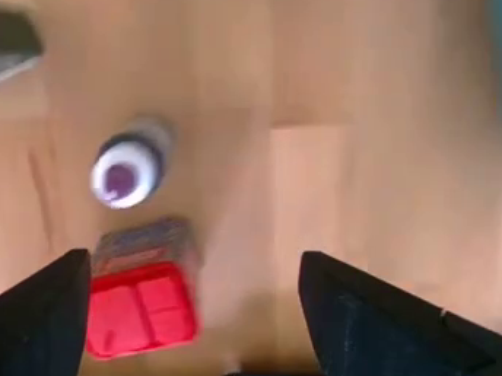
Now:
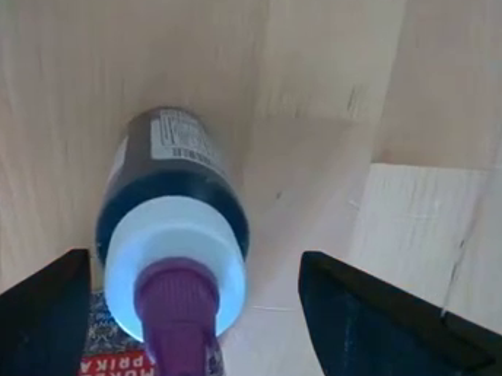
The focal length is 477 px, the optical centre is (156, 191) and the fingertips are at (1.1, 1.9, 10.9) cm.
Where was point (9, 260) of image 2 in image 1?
[67, 217]
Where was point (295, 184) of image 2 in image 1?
[227, 150]
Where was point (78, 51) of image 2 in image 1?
[92, 90]
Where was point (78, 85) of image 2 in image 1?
[94, 109]
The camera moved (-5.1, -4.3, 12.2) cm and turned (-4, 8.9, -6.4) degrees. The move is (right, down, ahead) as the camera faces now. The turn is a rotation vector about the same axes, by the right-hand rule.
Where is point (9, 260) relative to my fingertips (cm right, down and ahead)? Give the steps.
In image 1: (67, 217)
Lens distortion: small
Without the rotation = (67, 217) rotated by (4, -8.9, 6.4) degrees = (-13, 169)
Shift in y = 169 - 260 = -91 px
Pixels from centre = 169 - 191 = -22 px
Depth = (focal length × move down - pixels from centre × move ahead) / shift = (477 × (-4.3) - (-22) × 12.2) / (-91) = (-2051.1 - (-268.4)) / (-91) = -1782.7 / (-91) = 19.6 cm
Right of the camera = (x - centre x) × depth / focal length = (9 - 156) × 19.6 / 477 = -6.0 cm
Down from the camera = (y - centre y) × depth / focal length = (260 - 191) × 19.6 / 477 = 2.8 cm
From the fingertips = (right, down, depth) - fingertips = (-6.0, 2.8, 19.6) - (1.1, 1.9, 10.9) = (-7.1, 0.9, 8.7) cm
If I closed now, would that point be between the fingertips? no
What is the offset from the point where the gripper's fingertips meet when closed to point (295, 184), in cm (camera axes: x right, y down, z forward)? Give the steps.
In image 1: (227, 150)
Lens distortion: small
Without the rotation = (227, 150) rotated by (4, -8.9, 6.4) degrees = (159, 121)
Shift in x = 159 - 295 = -136 px
Pixels from centre = 159 - 156 = 3 px
Depth = (focal length × move right - pixels from centre × move ahead) / shift = (477 × (-5.1) - 3 × 12.2) / (-136) = (-2432.7 - 36.6) / (-136) = -2469.3 / (-136) = 18.2 cm
Right of the camera = (x - centre x) × depth / focal length = (295 - 156) × 18.2 / 477 = 5.3 cm
Down from the camera = (y - centre y) × depth / focal length = (184 - 191) × 18.2 / 477 = -0.3 cm
From the fingertips = (right, down, depth) - fingertips = (5.3, -0.3, 18.2) - (1.1, 1.9, 10.9) = (4.2, -2.2, 7.3) cm
If I closed now, would that point be between the fingertips? no
